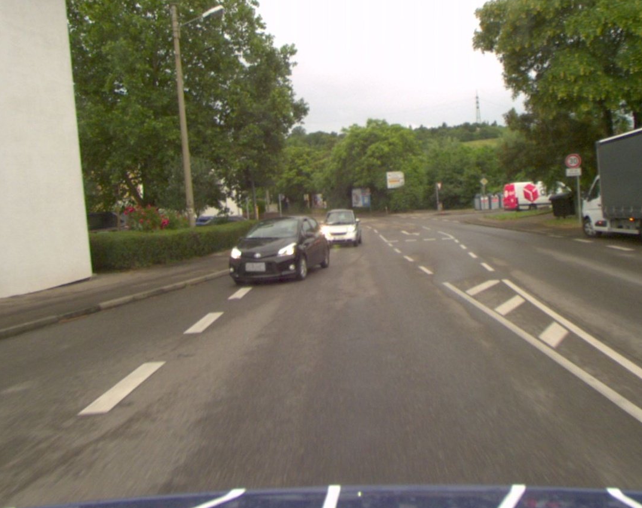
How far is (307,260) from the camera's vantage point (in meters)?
12.9

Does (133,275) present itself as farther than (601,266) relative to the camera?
Yes

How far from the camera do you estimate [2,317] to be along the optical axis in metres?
10.1

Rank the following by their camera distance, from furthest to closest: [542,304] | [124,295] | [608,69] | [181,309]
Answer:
[608,69] > [124,295] > [181,309] > [542,304]

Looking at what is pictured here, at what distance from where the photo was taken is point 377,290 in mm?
11157

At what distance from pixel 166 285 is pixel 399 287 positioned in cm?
574

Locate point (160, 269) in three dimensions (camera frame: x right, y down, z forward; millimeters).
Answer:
(-4967, 443, 17167)

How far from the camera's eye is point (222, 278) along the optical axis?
14858 mm

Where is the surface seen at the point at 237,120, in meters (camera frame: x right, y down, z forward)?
(-4.05, -6.63, 26.63)

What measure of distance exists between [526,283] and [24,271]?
1064cm

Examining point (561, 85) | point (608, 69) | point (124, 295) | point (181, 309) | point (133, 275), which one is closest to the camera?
point (181, 309)

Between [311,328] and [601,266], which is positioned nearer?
[311,328]

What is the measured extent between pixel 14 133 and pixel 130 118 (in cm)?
1519

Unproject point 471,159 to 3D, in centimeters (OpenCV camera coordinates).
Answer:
(1927, -1205, 6782)

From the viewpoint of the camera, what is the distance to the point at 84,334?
29.1ft

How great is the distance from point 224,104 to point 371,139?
3433 centimetres

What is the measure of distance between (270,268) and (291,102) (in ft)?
73.2

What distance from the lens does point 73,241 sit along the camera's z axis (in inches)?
537

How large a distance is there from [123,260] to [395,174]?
48664mm

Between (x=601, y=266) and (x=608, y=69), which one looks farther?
(x=608, y=69)

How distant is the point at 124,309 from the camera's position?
10912 mm

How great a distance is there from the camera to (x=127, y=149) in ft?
81.3

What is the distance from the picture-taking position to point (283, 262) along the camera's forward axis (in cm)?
1206
